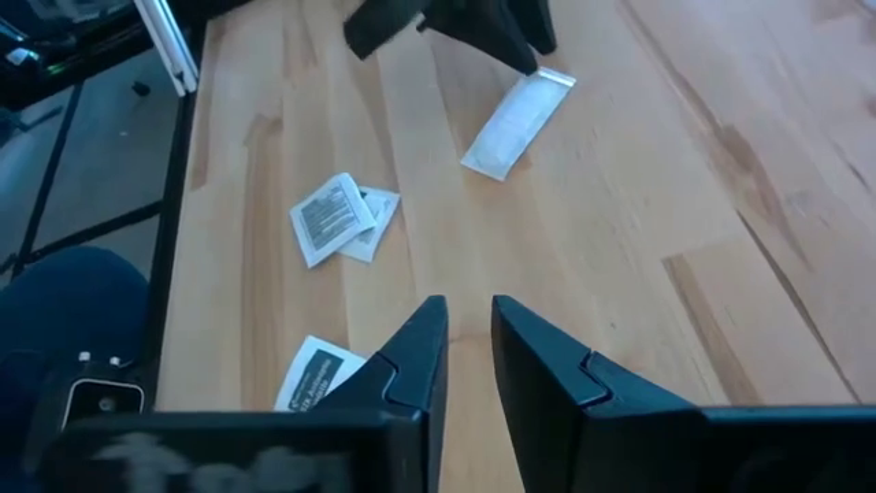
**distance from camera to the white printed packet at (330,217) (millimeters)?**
304 mm or so.

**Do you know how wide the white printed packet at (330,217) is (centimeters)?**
5.2 cm or so.

